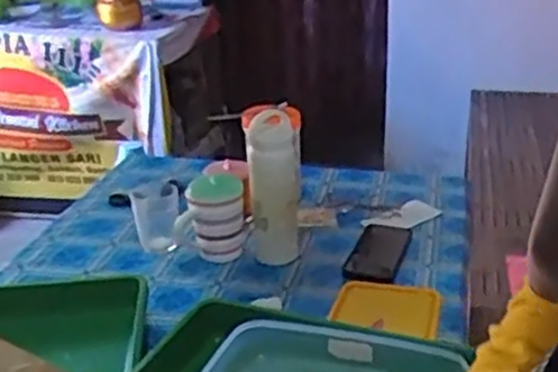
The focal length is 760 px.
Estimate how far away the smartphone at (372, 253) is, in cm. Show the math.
Opposite edges: (343, 277), (411, 229)
Actual span across the line of sight ≈ 12.8 cm
Span in pixels = sqrt((411 - 343)^2 + (277 - 229)^2) = 83 px
Distance from the camera = focal length * actual span / span in pixels = 760 * 12.8 / 83 = 117.2 cm
